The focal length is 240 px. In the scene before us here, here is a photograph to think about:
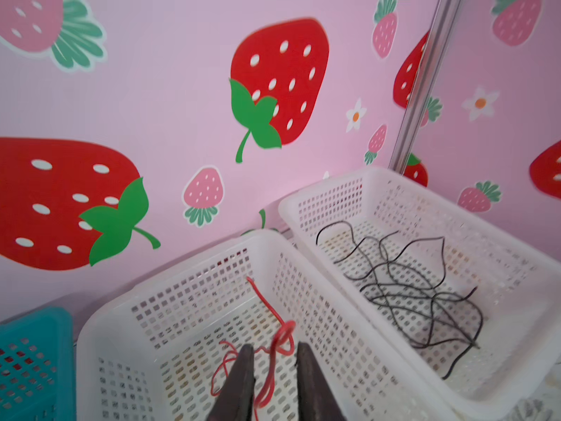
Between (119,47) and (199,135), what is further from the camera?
(199,135)

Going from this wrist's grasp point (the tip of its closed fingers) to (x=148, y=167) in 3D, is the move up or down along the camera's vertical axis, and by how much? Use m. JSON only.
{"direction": "up", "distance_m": 0.107}

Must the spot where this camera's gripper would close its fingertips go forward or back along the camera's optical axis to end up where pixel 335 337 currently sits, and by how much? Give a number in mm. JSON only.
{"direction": "forward", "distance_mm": 190}

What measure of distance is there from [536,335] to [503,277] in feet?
0.388

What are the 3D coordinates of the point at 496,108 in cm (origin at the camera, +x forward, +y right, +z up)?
(48.8, 43.3, 19.0)

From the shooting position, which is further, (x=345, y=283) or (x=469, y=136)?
(x=469, y=136)

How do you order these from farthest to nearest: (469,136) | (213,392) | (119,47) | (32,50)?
(469,136)
(213,392)
(119,47)
(32,50)

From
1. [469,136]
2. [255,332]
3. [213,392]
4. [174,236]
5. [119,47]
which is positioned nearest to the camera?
[119,47]

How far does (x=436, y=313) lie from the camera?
36.5cm

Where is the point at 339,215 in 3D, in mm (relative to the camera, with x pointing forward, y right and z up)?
(505, 126, -13)

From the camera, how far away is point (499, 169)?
0.515 meters

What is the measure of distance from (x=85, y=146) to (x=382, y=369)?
0.389 meters

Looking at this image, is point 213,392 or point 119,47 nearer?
point 119,47

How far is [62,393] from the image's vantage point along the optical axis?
0.206m

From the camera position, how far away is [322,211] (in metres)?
0.474

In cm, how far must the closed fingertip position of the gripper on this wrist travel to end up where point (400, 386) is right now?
19.9

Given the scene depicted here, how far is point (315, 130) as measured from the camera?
1.508 ft

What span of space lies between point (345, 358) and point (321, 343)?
0.038 metres

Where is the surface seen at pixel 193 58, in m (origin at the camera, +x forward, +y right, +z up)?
(0.288, -0.105, 0.169)

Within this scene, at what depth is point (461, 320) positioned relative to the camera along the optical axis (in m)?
0.355

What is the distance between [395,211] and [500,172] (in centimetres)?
25.2

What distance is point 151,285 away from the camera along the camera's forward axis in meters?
0.292

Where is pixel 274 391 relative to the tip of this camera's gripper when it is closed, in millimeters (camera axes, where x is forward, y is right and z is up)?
(197, -5, -159)

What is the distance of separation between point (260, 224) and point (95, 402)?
1.102 ft

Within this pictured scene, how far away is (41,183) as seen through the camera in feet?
0.836

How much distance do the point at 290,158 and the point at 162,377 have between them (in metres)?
0.377

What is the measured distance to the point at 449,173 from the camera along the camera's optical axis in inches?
23.62
